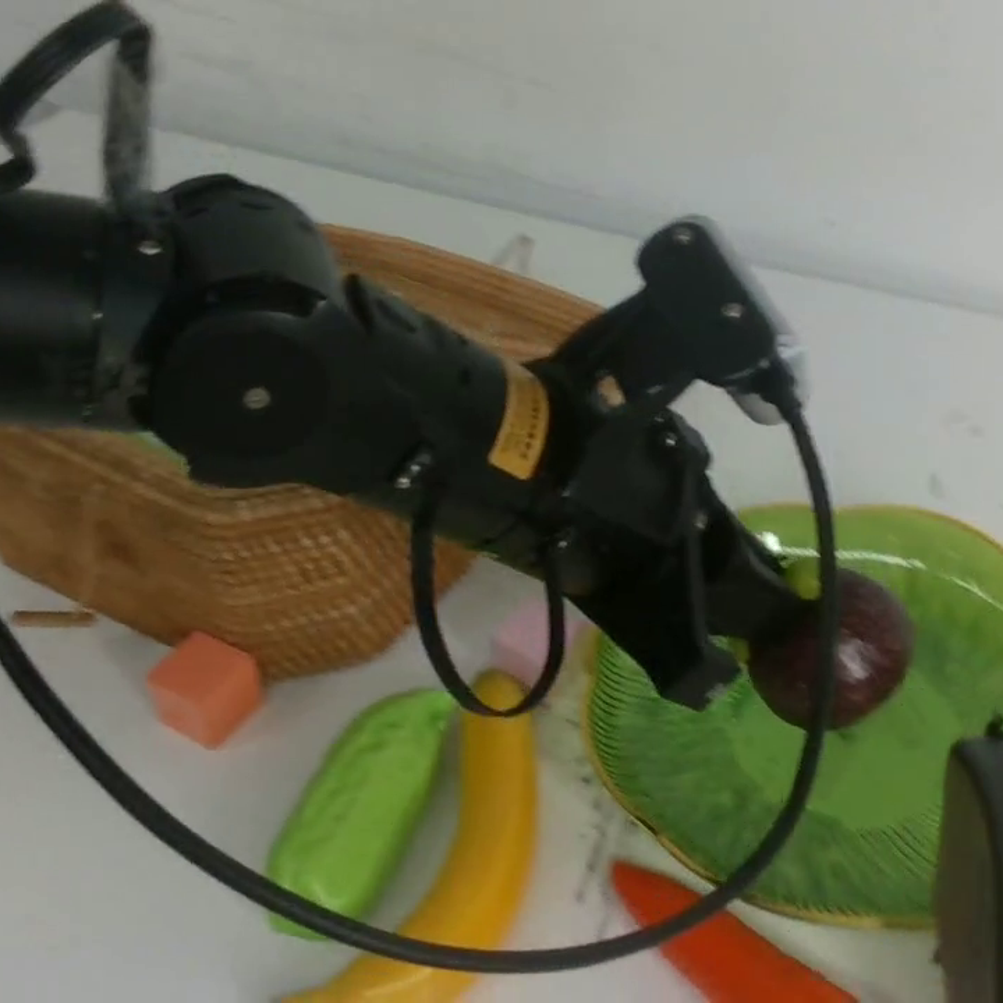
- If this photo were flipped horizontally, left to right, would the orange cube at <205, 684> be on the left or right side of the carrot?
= right
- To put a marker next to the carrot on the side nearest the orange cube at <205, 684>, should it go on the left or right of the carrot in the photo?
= left
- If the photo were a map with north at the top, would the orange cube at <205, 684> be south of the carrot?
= no
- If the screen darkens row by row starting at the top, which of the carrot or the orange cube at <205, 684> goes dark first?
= the orange cube
